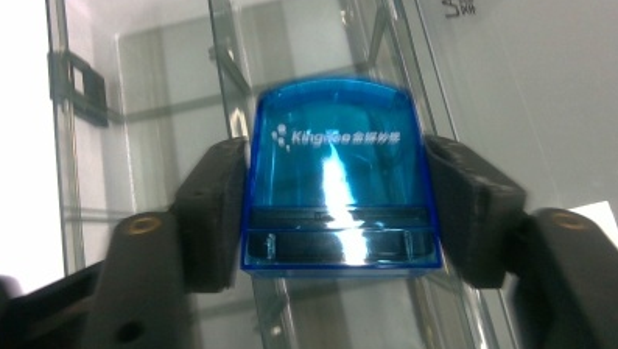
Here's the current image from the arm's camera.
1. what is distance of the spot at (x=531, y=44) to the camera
15 cm
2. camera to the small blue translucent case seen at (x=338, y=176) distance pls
9 cm
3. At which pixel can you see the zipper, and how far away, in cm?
zipper not found
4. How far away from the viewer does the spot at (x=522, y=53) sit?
15 cm
